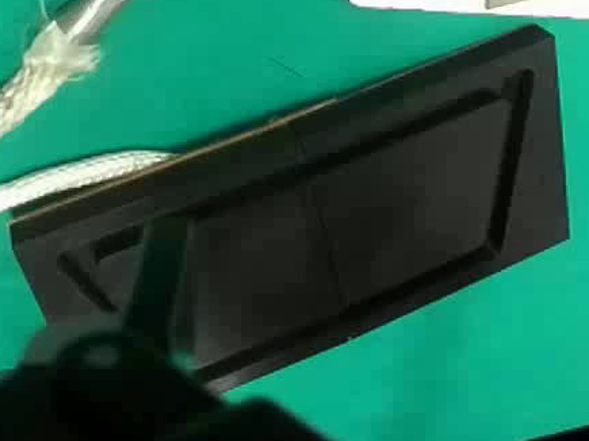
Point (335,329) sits fifty-nine centimetres from the camera.
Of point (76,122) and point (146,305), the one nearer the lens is point (146,305).
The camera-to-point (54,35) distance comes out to forty-six centimetres.
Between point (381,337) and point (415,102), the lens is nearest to point (415,102).
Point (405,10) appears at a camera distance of fifty-one centimetres.
